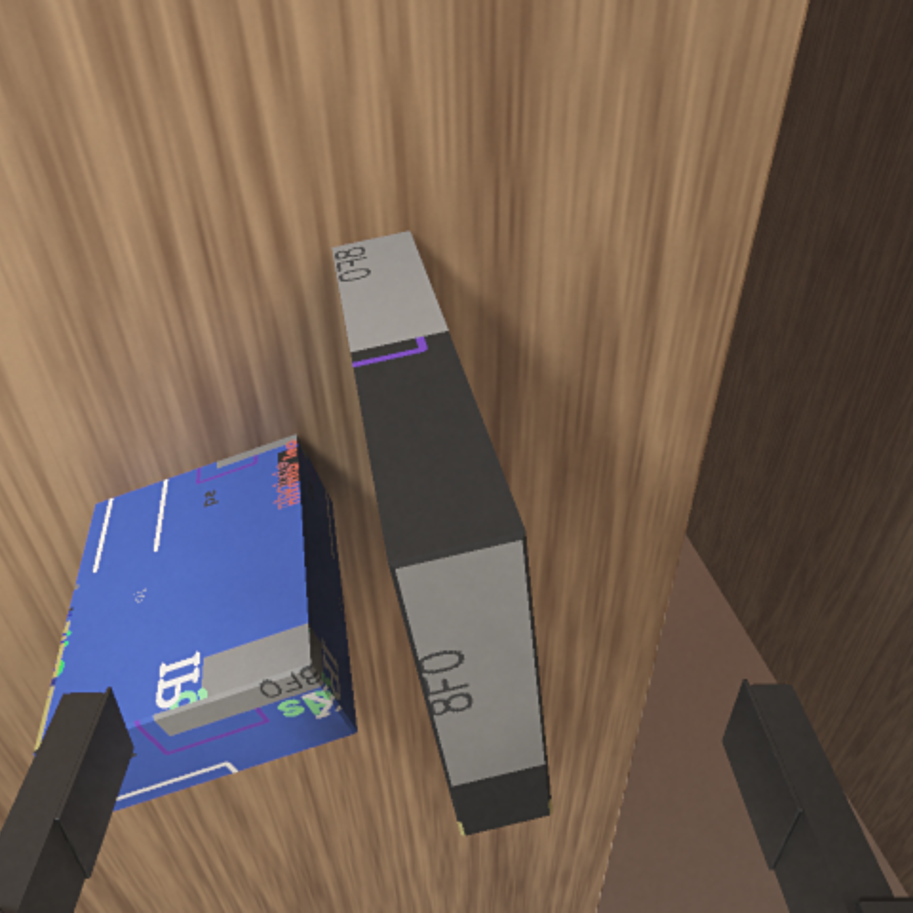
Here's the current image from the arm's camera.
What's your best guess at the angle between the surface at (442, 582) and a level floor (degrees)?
0
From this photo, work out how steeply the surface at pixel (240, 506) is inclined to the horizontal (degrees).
90
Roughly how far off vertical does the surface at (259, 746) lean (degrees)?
90
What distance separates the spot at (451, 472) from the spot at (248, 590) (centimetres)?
8.1
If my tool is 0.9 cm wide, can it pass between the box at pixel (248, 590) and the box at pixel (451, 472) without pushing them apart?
Yep.
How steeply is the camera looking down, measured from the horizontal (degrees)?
50
